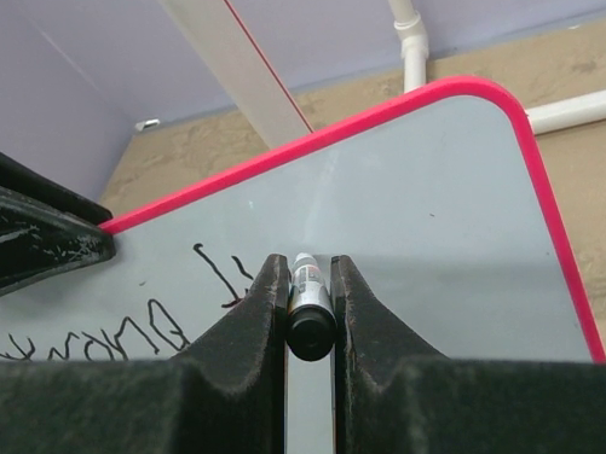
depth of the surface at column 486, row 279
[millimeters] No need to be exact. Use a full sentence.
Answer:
The z-distance from the camera to the surface at column 486, row 279 is 219 mm.
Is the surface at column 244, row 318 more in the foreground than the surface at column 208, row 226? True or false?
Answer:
True.
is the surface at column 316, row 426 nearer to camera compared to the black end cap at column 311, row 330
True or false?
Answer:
False.
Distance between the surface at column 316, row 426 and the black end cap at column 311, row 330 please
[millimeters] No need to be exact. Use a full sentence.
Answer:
In the real scene, the surface at column 316, row 426 and the black end cap at column 311, row 330 are separated by 192 mm, point to point.
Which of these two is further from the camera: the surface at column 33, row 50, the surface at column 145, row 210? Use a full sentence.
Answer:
Of the surface at column 33, row 50 and the surface at column 145, row 210, the one with the larger depth is the surface at column 33, row 50.
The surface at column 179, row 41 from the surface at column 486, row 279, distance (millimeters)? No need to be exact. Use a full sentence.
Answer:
The real-world distance between the surface at column 179, row 41 and the surface at column 486, row 279 is approximately 666 mm.
